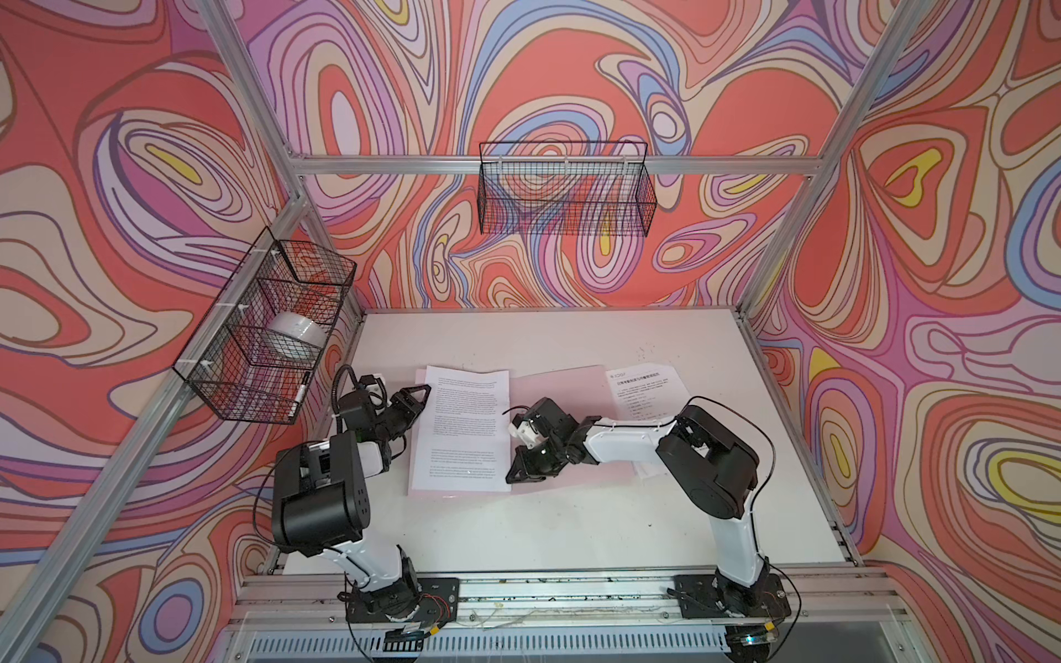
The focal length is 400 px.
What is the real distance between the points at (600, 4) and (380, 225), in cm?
68.7
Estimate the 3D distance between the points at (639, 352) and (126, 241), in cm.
104.3
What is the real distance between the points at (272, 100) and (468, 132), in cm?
39.5
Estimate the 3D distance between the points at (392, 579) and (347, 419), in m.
0.280
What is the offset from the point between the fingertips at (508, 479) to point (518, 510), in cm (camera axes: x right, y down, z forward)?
2.4, 5.6, -2.8
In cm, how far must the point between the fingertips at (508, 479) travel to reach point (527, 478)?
10.3
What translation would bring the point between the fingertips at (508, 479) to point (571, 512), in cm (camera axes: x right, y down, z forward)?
13.6, 5.9, -3.5
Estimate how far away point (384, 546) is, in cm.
62.5
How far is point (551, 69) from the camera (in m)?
0.815
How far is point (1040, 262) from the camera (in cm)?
53.7
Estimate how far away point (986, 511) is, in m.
0.599
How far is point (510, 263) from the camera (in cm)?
115.7
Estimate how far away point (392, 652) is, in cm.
72.4
